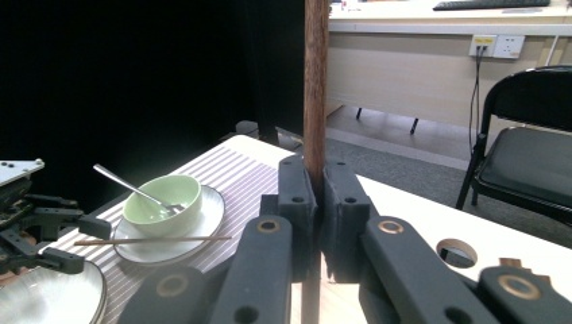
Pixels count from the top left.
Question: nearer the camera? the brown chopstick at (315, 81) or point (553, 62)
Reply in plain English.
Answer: In the comparison between the brown chopstick at (315, 81) and point (553, 62), the closer to the camera is the brown chopstick at (315, 81).

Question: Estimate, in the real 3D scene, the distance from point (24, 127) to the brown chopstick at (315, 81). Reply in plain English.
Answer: The distance from point (24, 127) to the brown chopstick at (315, 81) is 54.9 in.

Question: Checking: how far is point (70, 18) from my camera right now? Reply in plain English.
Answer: The distance from the camera to point (70, 18) is 43.0 in.

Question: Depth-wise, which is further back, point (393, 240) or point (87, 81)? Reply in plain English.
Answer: In this photo, of point (393, 240) and point (87, 81), the more distant one is point (87, 81).

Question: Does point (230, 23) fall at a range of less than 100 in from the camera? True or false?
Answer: true

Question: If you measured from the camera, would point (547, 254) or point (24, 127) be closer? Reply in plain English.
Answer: Looking at point (547, 254) and point (24, 127), the camera sits closer to point (547, 254).

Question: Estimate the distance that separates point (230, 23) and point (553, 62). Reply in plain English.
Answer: The vector from point (230, 23) to point (553, 62) has a length of 57.6 in.

